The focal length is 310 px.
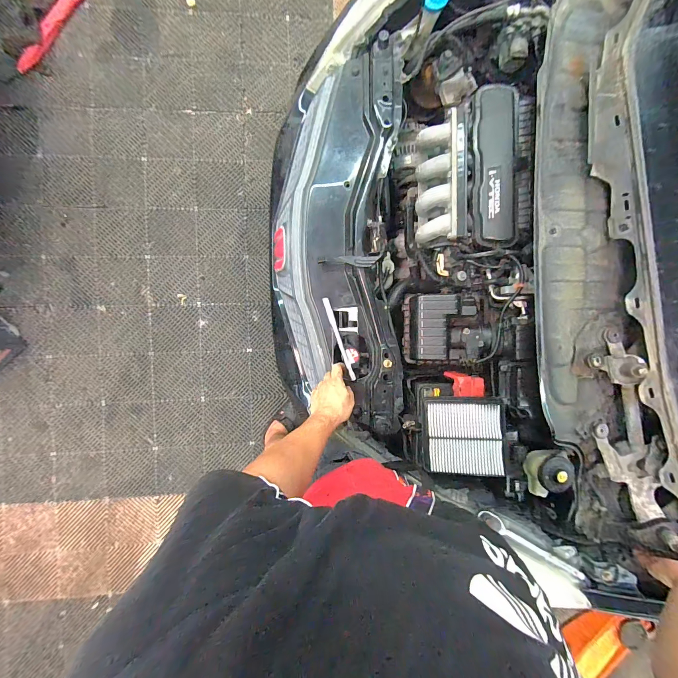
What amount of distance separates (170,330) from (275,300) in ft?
2.400

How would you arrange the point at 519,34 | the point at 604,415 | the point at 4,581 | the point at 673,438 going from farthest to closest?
the point at 4,581 → the point at 519,34 → the point at 604,415 → the point at 673,438

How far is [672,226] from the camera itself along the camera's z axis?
540mm

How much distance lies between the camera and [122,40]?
1353 millimetres

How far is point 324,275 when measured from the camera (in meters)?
0.748

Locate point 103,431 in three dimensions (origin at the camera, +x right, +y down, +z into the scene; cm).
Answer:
(-101.6, 39.7, 135.7)

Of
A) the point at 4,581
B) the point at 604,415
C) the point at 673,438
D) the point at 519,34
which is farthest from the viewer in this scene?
the point at 4,581

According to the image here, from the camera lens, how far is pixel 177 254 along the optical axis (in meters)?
1.367

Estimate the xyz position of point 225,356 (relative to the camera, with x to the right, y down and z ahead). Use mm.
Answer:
(-496, 78, 1379)

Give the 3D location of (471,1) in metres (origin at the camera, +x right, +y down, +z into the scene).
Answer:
(0.301, -0.768, 0.718)

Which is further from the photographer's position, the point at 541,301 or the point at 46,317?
the point at 46,317

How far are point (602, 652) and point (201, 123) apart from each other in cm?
298.6

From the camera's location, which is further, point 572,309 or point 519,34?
point 519,34

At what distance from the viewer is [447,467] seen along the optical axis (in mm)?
664

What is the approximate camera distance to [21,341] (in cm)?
132.4

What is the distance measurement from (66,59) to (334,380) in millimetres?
1824

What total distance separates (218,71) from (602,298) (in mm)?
1695

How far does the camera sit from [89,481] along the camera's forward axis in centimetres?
134.5

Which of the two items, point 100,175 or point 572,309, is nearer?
point 572,309

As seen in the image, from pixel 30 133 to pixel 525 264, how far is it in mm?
1976

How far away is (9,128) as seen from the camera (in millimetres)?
1306

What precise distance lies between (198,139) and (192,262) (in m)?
0.547

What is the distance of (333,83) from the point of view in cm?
75.9
